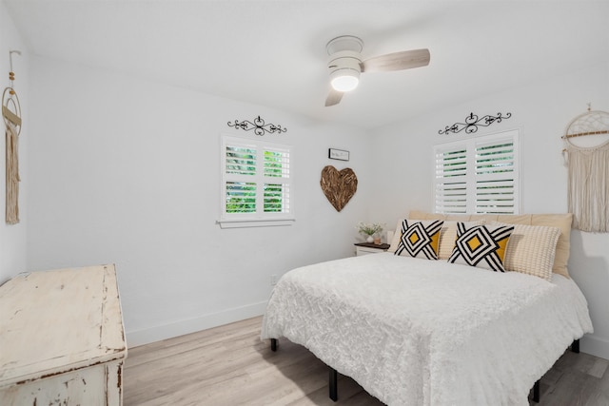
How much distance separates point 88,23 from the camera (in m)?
1.86

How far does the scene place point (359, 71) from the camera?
2068 millimetres

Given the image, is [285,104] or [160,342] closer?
[160,342]

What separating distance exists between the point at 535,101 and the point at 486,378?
2664mm

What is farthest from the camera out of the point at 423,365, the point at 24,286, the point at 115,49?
the point at 115,49

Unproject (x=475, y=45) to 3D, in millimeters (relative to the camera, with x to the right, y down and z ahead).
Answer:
(1234, -1141, 2092)

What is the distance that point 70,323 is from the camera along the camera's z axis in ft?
3.61

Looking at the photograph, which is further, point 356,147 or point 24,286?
point 356,147

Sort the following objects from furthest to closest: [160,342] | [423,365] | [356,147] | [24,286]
[356,147] > [160,342] > [24,286] > [423,365]

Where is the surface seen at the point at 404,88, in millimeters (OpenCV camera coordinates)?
(1002, -1140, 2891)

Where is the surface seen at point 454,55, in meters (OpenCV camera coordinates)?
(1.16, -1.14, 2.25)

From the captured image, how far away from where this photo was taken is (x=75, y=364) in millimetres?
833

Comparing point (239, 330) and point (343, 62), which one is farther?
point (239, 330)

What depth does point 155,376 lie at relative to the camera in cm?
212

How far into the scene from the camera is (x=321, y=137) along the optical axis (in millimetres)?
3900

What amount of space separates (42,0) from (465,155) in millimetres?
3763

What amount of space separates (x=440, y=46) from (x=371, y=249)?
7.75 ft

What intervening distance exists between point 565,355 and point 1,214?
4.15 meters

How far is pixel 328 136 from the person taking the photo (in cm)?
398

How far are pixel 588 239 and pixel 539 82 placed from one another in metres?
1.48

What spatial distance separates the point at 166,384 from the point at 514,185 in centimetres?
348

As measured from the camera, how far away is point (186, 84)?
9.04 feet

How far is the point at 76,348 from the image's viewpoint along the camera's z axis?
2.98 feet
